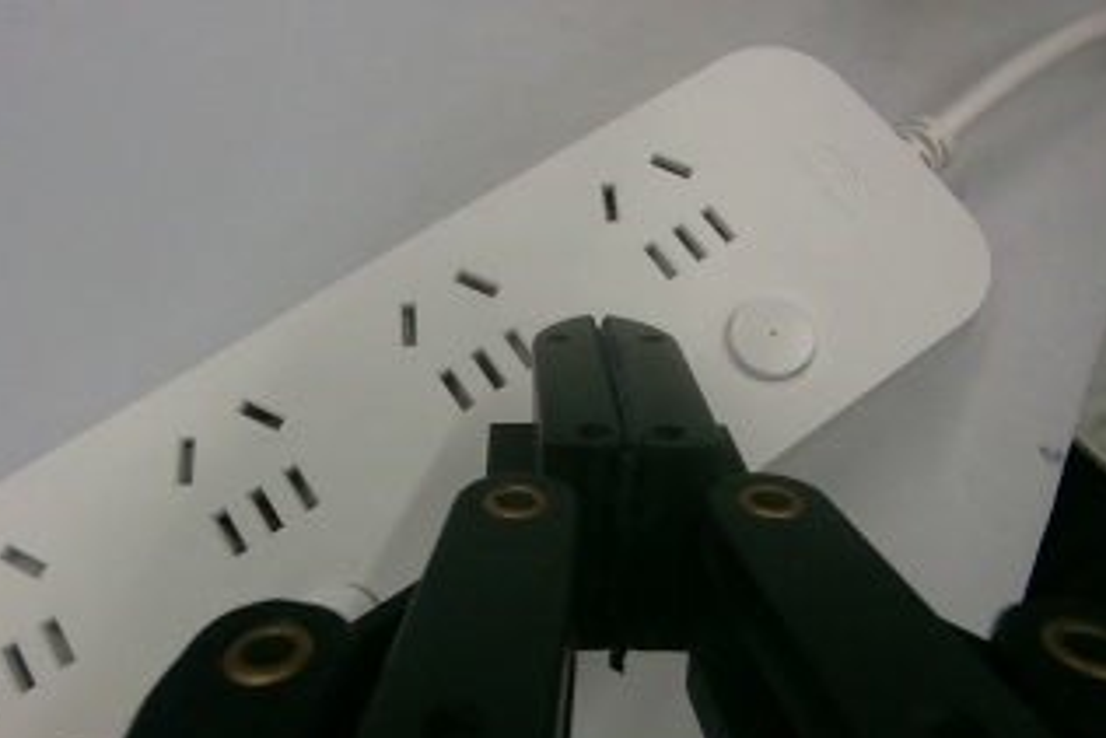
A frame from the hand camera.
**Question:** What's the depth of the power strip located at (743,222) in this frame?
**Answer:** 13.5 centimetres.

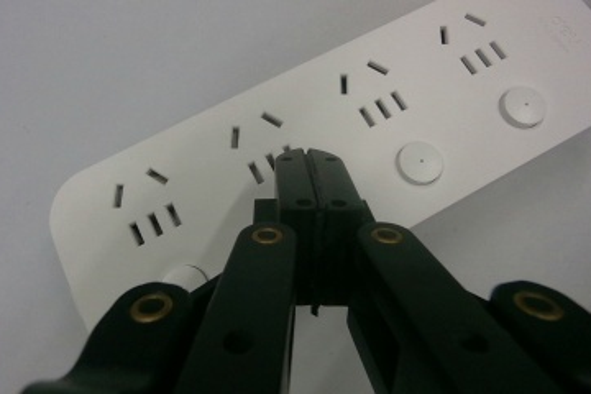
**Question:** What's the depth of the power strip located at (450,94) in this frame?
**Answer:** 12.2 centimetres.

